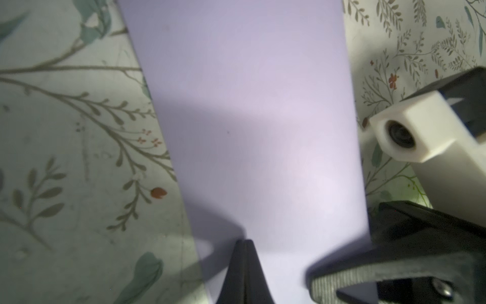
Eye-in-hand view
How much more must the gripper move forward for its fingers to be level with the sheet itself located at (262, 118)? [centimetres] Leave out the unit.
2.1
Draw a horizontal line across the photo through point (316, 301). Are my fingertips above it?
yes
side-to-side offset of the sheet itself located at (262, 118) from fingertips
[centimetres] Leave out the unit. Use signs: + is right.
+1.0
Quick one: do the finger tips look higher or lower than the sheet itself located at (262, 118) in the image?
lower
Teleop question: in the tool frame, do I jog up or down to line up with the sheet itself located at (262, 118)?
up
